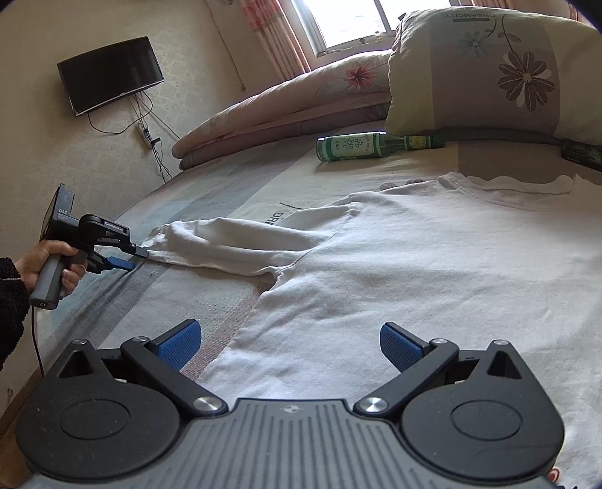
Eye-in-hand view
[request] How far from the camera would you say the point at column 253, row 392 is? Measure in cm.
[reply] 16.9 cm
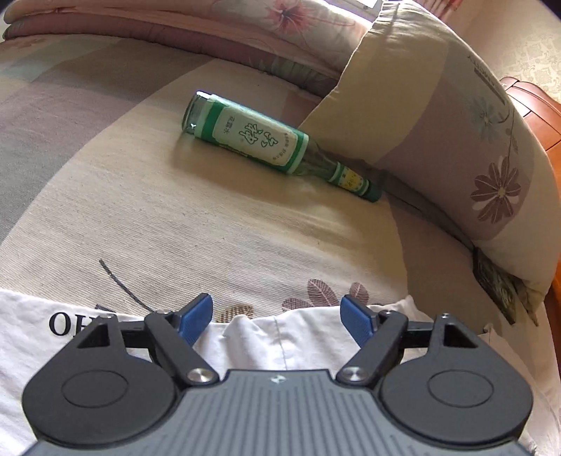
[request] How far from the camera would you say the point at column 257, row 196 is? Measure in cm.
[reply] 23.8 cm
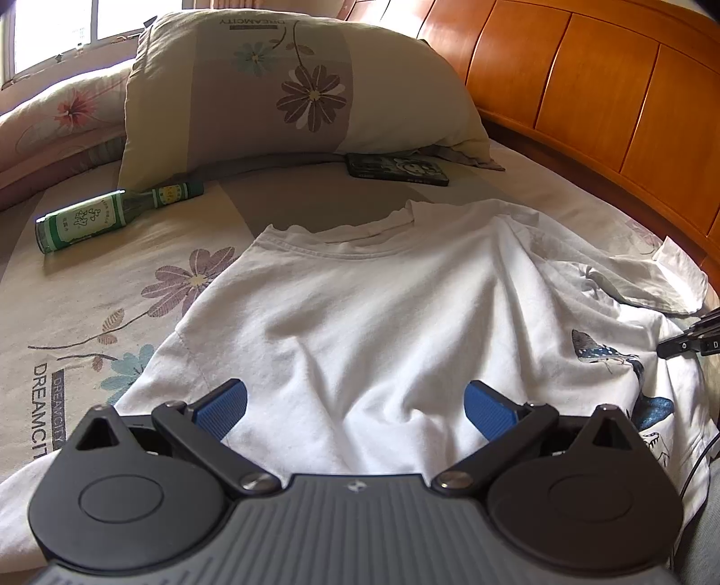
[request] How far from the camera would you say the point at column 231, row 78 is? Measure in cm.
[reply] 36.3 cm
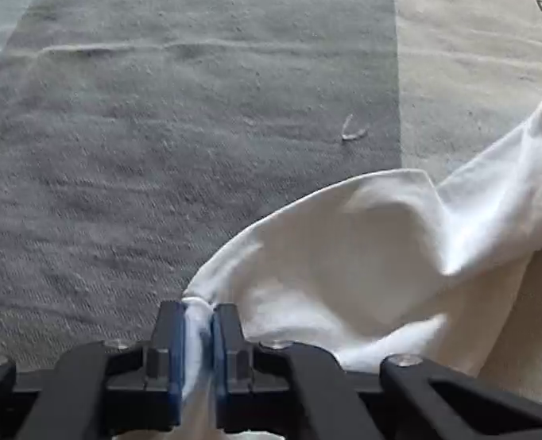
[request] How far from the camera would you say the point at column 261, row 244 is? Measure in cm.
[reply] 17.3 cm
